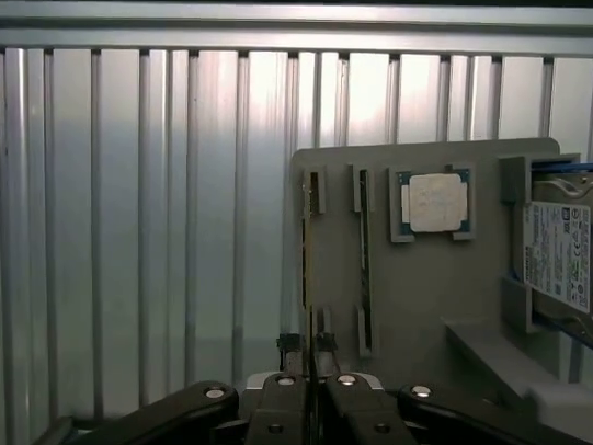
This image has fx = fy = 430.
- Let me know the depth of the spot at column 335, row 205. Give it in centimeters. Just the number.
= 33.8
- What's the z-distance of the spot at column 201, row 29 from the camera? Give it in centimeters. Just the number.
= 33.9
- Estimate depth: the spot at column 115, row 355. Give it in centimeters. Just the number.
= 36.1
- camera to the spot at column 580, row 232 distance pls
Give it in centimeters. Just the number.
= 25.0
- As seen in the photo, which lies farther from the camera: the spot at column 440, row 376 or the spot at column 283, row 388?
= spot at column 440, row 376
